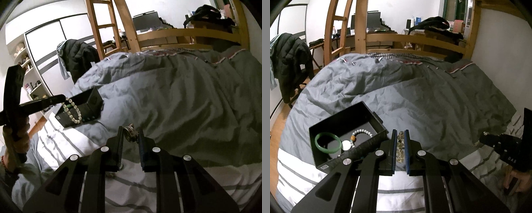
Operator: Need depth of the black box at 375,143 from the camera. A rough figure will do.
Robot: about 21cm
Operator: What is the depth value of the spot at pixel 453,90? A rough figure will do.
Robot: about 42cm
Operator: what is distance of the spot at pixel 380,180 to the camera
A rough figure will do.
Robot: about 17cm
Operator: Determine whether the spot at pixel 335,102 is positioned at a distance of less than 53cm from the camera. Answer yes or no.
Robot: yes
Operator: What's the camera's distance to the spot at pixel 442,63? A rough figure will do.
Robot: about 65cm
Operator: Camera-to-spot at pixel 454,139 range? A rough figure will do.
Robot: about 27cm
Operator: Please tell me the depth of the spot at pixel 332,42 as seen from the camera. A rough figure will do.
Robot: about 133cm
